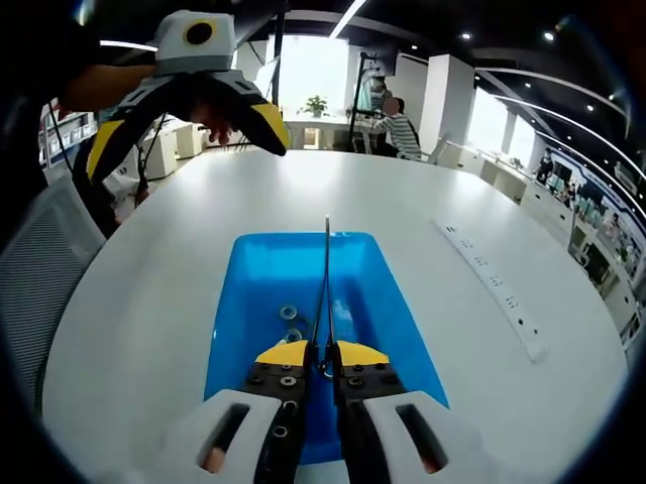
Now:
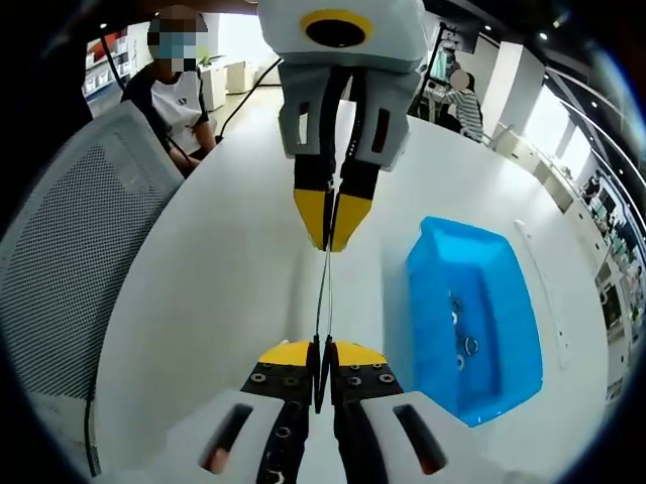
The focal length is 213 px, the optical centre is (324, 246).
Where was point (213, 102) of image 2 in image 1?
[164, 168]
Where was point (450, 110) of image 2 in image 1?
[387, 139]
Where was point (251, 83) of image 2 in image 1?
[200, 146]
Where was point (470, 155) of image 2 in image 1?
[381, 171]
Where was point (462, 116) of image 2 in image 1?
[397, 140]
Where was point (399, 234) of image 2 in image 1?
hidden
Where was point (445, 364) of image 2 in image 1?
[219, 376]
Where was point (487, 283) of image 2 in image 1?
[361, 292]
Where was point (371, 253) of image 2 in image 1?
[217, 281]
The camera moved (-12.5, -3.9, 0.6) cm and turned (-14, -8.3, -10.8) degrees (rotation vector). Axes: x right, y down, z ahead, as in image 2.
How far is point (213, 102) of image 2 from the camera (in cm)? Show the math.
Match in image 1: (164, 168)
Lens distortion: too large to triangulate
Depth by eye ≈ 224.6 cm
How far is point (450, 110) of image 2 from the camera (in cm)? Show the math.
Match in image 1: (387, 139)
Lens distortion: too large to triangulate
Depth by eye ≈ 158.5 cm
